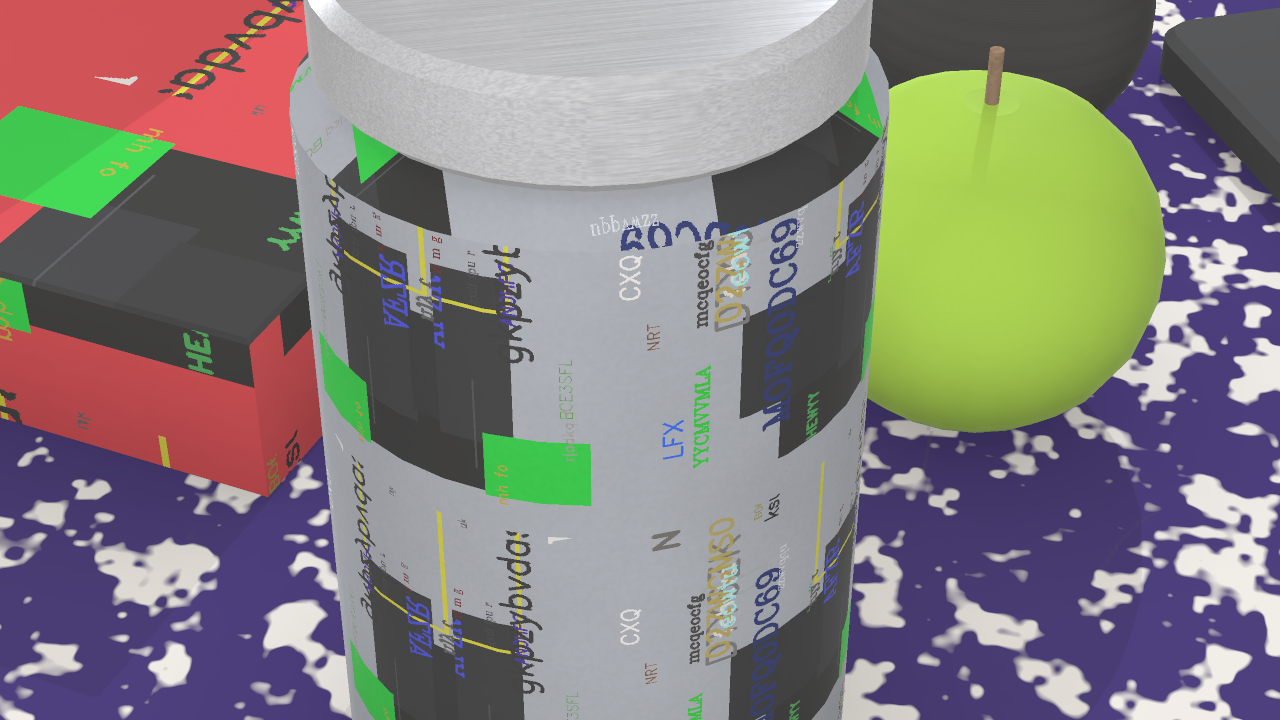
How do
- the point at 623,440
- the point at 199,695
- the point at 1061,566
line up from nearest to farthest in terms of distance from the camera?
the point at 623,440 < the point at 199,695 < the point at 1061,566

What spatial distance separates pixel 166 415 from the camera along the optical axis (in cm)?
40.0

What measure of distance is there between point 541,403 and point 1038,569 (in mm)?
142

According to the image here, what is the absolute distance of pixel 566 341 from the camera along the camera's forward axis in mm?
268

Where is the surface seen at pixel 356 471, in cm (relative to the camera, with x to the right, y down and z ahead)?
(-3.7, 1.5, 30.0)

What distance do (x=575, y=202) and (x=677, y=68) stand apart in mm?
20

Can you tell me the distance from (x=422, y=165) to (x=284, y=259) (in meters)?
0.140

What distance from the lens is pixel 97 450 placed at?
412mm

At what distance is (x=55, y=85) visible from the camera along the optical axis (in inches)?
17.68

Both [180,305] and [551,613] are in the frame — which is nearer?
[551,613]

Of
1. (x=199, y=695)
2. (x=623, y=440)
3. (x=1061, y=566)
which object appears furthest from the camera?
(x=1061, y=566)

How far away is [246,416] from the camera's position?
1.283ft

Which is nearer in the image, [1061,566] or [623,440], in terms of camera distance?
[623,440]

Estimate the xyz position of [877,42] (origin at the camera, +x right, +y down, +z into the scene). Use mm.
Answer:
(49, -66, 473)

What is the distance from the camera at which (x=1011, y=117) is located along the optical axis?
0.388 metres

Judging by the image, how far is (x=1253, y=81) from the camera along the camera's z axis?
1.631 ft

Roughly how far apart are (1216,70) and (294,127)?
0.280 m

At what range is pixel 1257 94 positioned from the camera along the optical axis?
0.493 meters

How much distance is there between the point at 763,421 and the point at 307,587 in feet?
0.415

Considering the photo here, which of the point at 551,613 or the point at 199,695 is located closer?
the point at 551,613

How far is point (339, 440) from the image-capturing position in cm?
30.2

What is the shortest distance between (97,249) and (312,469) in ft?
0.178

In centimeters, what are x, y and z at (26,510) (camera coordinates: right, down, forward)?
(-10.8, 2.6, 39.9)
